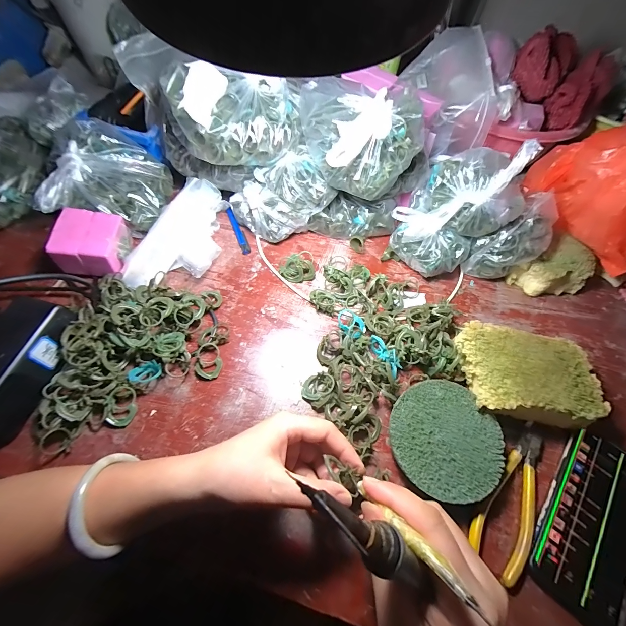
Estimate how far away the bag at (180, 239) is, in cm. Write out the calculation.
Edges: (211, 183), (133, 287)
Actual size across the view ≈ 17.7 cm
Apparent size = √((211 - 133)² + (287 - 183)²) = 130 px
Focal length ≈ 280 px
Depth = focal length · actual size / apparent size = 280 · 17.7 / 130 = 38.1 cm
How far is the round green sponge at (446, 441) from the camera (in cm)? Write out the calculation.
Edges: (445, 379), (445, 503)
Actual size across the view ≈ 12.6 cm
Apparent size = 503 - 379 = 124 px
Depth = focal length · actual size / apparent size = 280 · 12.6 / 124 = 28.5 cm
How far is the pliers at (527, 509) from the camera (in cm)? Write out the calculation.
Edges: (541, 436), (502, 583)
Actual size across the view ≈ 14.8 cm
Apparent size = √((541 - 502)² + (583 - 436)²) = 152 px
Depth = focal length · actual size / apparent size = 280 · 14.8 / 152 = 27.3 cm
